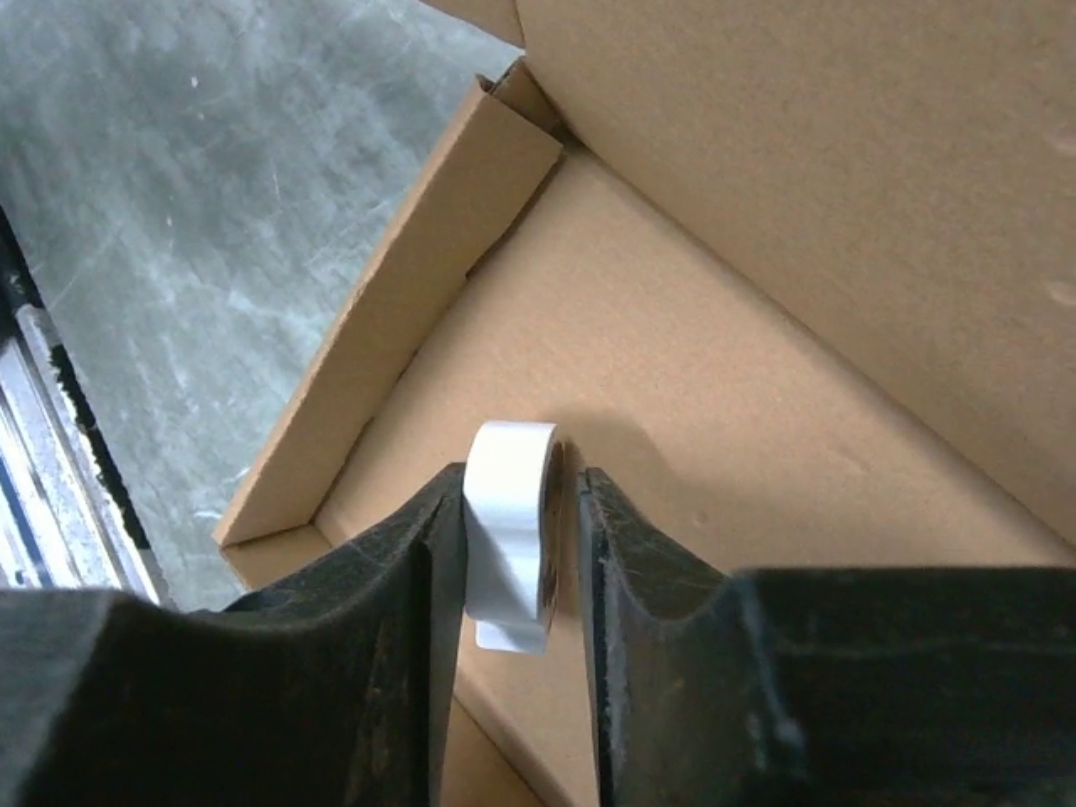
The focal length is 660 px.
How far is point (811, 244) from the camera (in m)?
0.10
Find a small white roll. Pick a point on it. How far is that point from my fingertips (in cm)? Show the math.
Where the fingertips would meet: at (536, 473), depth ≈ 14.9 cm
Small white roll: at (513, 461), depth ≈ 13.5 cm
Ahead = object depth - fingertip depth = 13.5 - 14.9 = -1.4 cm
Right of the fingertips ≈ -0.4 cm
Down from the fingertips ≈ -0.4 cm
Total distance = √(ahead² + right² + down²) = √((-1.4)² + (-0.4)² + (-0.4)²) = 1.5 cm
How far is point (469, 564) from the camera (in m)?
0.14
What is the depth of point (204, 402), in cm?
21.7
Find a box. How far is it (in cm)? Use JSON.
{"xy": [745, 242], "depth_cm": 11.9}
